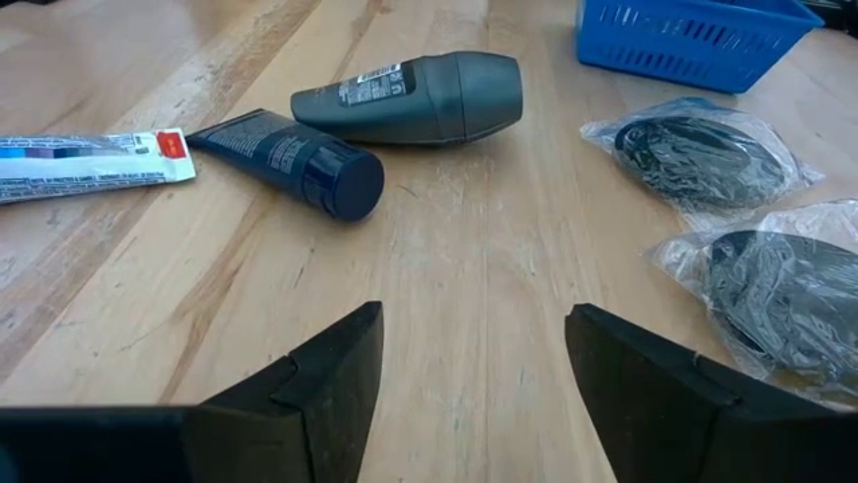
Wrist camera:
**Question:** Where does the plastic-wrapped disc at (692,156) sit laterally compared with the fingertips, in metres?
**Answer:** right: 0.127

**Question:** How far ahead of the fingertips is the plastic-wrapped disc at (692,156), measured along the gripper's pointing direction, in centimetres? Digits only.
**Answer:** 13.8

